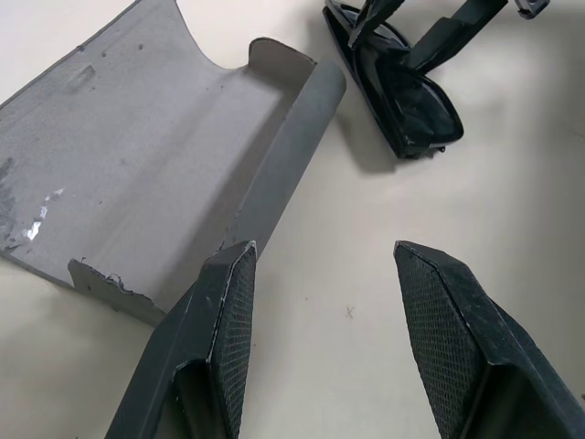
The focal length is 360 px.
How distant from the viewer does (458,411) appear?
0.218 ft

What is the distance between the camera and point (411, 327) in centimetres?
9.4

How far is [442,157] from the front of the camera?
0.21 m

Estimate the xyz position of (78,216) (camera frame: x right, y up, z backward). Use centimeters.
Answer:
(-9.2, 0.2, -15.4)

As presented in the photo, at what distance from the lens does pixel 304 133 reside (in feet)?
0.54

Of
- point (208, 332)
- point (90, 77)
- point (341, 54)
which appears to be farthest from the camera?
point (341, 54)

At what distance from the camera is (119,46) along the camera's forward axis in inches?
6.44

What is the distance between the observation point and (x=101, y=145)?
16.8cm

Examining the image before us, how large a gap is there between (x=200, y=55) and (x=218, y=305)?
0.622ft

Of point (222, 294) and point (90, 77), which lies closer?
point (222, 294)

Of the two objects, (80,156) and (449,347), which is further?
(80,156)

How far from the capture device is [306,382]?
13.9cm

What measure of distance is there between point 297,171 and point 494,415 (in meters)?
0.12

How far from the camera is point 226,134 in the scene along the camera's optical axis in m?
0.19

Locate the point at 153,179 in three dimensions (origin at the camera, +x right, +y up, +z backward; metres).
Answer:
(-0.066, 0.020, -0.171)

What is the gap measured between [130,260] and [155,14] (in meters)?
0.12

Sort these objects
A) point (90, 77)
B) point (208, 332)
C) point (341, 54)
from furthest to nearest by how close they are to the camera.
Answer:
point (341, 54) > point (90, 77) > point (208, 332)

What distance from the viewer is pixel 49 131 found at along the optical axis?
0.493 feet

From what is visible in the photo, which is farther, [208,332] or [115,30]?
[115,30]

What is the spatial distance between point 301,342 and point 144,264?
0.07 metres

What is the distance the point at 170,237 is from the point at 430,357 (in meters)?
0.12

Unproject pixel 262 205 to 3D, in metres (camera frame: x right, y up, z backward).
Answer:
(-0.012, 0.006, -0.141)

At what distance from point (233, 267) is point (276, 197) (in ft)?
0.24
